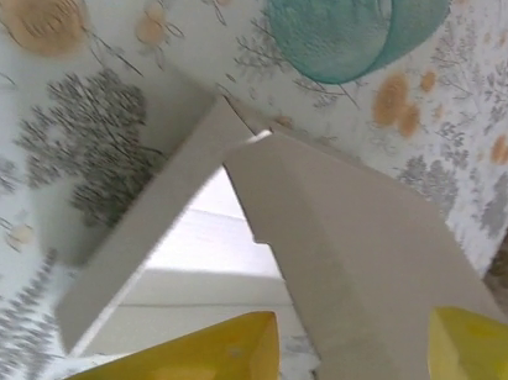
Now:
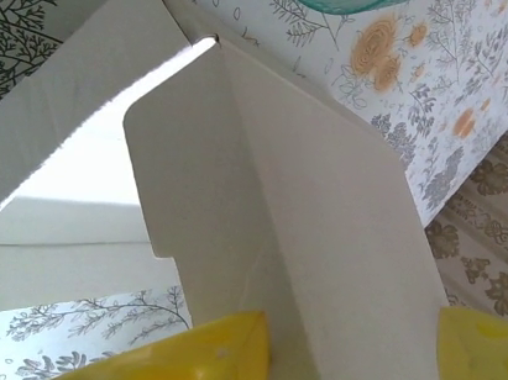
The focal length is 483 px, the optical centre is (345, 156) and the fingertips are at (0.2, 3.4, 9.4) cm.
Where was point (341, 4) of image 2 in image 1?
[346, 75]
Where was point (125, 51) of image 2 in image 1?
[216, 148]
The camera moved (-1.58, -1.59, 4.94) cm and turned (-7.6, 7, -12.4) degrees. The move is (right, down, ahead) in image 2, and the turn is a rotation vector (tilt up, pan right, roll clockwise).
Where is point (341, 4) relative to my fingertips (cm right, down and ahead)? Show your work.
Same point in image 1: (346, 75)
Lens distortion: small
Without the rotation = (346, 75) rotated by (7.6, -7, 12.4) degrees = (311, 3)
Disparity in x = 311 - 341 = -30 px
Pixels from centre = 311 - 345 = -34 px
Depth = (focal length * move right - pixels from centre * move ahead) / disparity = (483 * (-1.58) - (-34) * 4.94) / (-30) = (-763.14 - (-167.96)) / (-30) = -595.18 / (-30) = 19.8 cm
Right of the camera = (x - centre x) * depth / focal length = (341 - 345) * 19.8 / 483 = -0.2 cm
Down from the camera = (y - centre y) * depth / focal length = (4 - 156) * 19.8 / 483 = -6.2 cm
Offset = (right, down, depth) - fingertips = (-0.2, -6.2, 19.8) - (0.2, 3.4, 9.4) = (-0.4, -9.6, 10.4) cm
Would closing now pinch that exact spot? no
